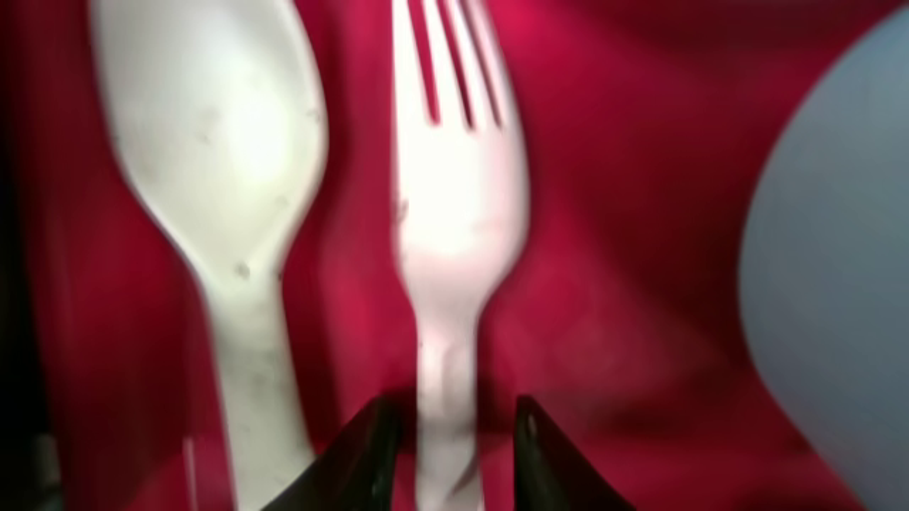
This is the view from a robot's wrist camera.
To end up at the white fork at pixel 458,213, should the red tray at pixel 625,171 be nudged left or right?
Left
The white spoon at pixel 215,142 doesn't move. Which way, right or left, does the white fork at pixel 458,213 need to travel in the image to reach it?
Left
